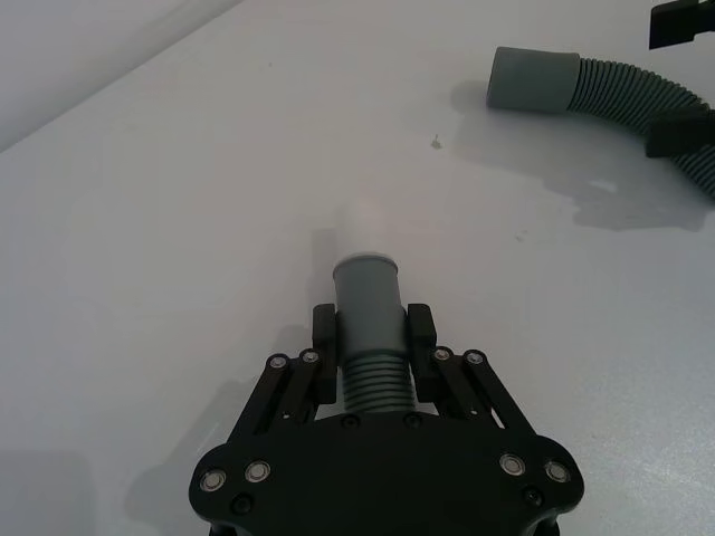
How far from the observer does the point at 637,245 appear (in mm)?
197

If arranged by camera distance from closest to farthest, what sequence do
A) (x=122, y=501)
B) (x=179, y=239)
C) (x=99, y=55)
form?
(x=122, y=501) < (x=179, y=239) < (x=99, y=55)

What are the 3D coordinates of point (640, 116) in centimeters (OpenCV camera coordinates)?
(14.1, -7.6, 21.5)

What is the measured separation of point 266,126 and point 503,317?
137 millimetres

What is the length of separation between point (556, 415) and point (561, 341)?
29 mm

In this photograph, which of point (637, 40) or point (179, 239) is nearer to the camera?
point (179, 239)

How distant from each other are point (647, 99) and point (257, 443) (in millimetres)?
230

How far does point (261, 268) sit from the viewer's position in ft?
0.56

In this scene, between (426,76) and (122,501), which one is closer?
(122,501)

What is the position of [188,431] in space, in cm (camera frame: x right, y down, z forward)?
(-5.4, 5.2, 14.1)

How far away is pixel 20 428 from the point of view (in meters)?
0.14

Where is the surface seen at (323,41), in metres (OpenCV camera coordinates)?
(-0.019, -0.128, 0.245)

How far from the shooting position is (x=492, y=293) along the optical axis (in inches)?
6.93

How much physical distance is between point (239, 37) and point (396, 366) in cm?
20.0

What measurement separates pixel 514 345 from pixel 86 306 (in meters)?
0.16

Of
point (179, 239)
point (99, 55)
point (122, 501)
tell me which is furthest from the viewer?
point (99, 55)

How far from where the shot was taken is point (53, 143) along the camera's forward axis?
19.1 cm

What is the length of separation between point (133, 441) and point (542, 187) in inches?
7.80

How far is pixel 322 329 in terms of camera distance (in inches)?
5.92

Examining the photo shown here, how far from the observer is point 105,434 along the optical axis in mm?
138

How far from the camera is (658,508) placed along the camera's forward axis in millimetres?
143

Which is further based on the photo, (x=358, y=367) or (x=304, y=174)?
(x=304, y=174)

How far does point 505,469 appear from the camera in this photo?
0.313ft
